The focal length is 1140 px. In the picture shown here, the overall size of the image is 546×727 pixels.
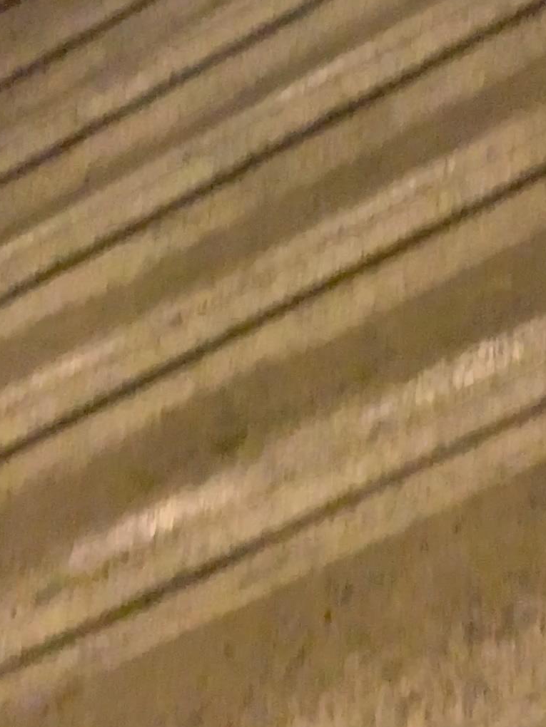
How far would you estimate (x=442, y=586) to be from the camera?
128 cm

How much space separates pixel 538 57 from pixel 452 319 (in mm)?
485

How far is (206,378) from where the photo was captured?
1.75 m

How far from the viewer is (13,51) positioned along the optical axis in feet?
8.60

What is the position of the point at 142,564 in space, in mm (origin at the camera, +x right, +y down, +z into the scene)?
(-172, 266, 1542)

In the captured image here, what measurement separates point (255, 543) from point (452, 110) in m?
0.73

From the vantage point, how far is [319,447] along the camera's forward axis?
145 cm

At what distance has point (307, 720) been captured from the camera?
1231 mm

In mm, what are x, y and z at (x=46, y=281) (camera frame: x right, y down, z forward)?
(-406, -147, 2056)

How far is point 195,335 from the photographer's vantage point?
175 cm

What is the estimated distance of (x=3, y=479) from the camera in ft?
6.10

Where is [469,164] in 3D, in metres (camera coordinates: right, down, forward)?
(0.29, -0.30, 1.68)

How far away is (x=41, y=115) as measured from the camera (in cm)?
237

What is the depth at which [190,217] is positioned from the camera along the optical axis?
197cm
